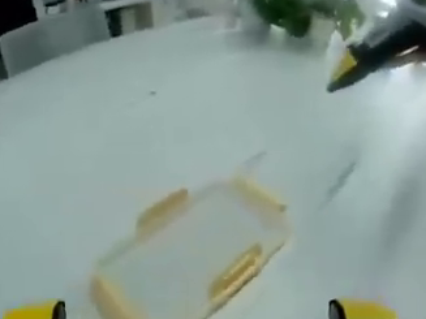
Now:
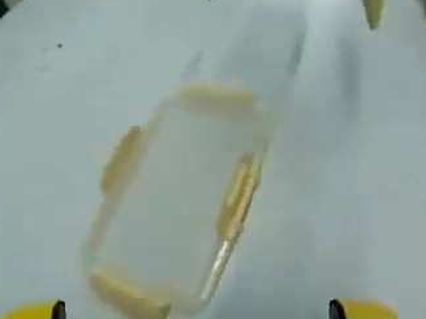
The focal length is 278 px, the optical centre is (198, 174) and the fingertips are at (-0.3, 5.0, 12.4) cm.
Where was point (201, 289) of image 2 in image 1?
out of view
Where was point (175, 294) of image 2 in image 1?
out of view
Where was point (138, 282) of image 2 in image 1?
[128, 303]
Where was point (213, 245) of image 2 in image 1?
[200, 301]
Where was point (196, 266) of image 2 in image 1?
[179, 311]
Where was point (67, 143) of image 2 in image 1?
[125, 176]
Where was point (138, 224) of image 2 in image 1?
[151, 262]
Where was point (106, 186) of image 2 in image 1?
[141, 224]
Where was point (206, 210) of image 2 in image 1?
[205, 274]
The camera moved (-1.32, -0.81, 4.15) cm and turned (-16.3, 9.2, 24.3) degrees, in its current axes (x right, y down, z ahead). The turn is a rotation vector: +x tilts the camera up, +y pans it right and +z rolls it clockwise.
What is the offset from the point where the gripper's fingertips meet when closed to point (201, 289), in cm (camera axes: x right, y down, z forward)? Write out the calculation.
Match in image 1: out of view, so can't triangulate
Depth by eye ≈ 17.9 cm
Right of the camera ≈ 0.2 cm
Down from the camera ≈ 7.9 cm
From the fingertips = (right, down, depth) - fingertips = (0.2, 7.9, 17.9) - (-0.3, 5.0, 12.4) = (0.5, 2.9, 5.5) cm
Between the fingers? no
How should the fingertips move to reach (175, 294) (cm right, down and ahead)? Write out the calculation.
Match in image 1: out of view, so can't triangulate
Depth by eye ≈ 18.0 cm
Right of the camera ≈ -1.6 cm
Down from the camera ≈ 8.4 cm
From the fingertips = (right, down, depth) - fingertips = (-1.6, 8.4, 18.0) - (-0.3, 5.0, 12.4) = (-1.3, 3.4, 5.6) cm
Between the fingers? no
